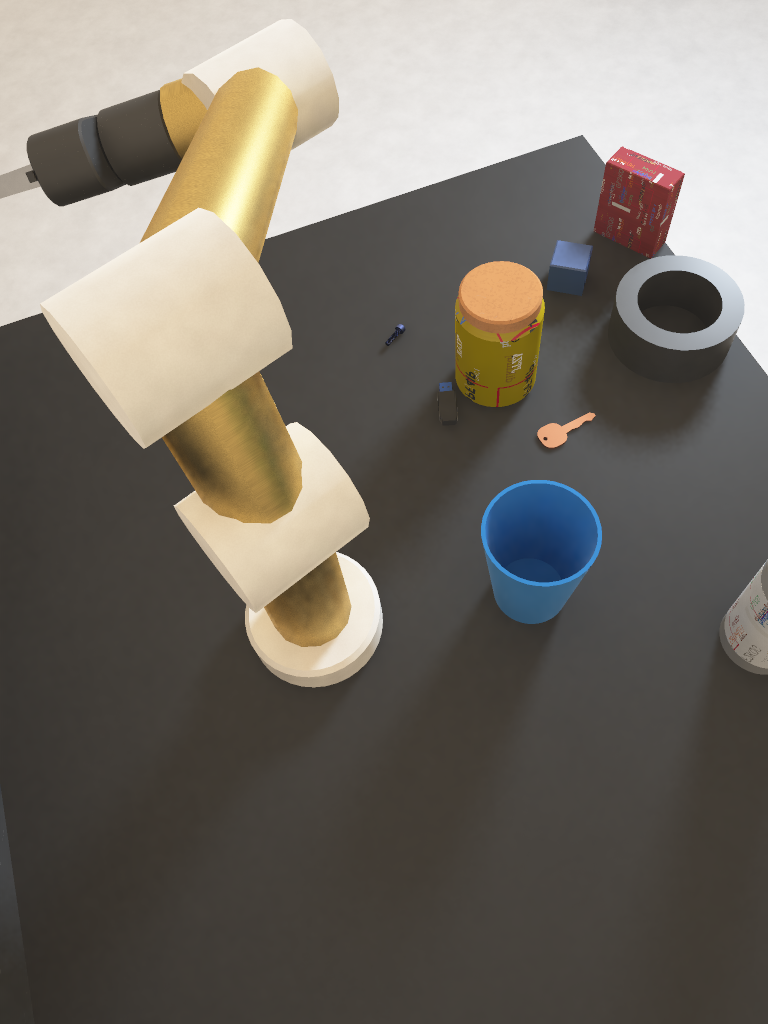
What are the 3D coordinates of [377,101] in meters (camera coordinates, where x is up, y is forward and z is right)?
(1.085, 2.215, -0.017)

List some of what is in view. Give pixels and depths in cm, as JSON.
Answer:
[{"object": "jar", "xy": [498, 333], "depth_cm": 69.5}, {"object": "cup", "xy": [538, 547], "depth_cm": 69.3}]

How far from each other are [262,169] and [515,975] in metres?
0.554

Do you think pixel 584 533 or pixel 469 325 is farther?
pixel 469 325

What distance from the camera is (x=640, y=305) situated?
0.818 metres

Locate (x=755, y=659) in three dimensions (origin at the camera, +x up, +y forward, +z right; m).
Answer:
(-0.111, 0.632, 0.280)

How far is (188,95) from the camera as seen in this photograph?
63.4cm

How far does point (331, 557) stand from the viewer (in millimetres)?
569

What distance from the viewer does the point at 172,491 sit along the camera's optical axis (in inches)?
30.44

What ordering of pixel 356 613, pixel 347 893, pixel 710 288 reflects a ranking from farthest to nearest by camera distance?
pixel 710 288
pixel 356 613
pixel 347 893

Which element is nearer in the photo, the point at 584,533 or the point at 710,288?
the point at 584,533

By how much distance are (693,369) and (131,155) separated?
51.7 cm

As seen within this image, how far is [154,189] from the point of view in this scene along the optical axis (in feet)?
6.955

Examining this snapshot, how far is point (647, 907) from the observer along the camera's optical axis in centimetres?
58.2

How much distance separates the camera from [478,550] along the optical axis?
2.364 ft

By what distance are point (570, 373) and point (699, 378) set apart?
0.119 meters

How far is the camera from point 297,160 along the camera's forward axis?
213.0cm

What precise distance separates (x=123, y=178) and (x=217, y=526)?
0.353 metres
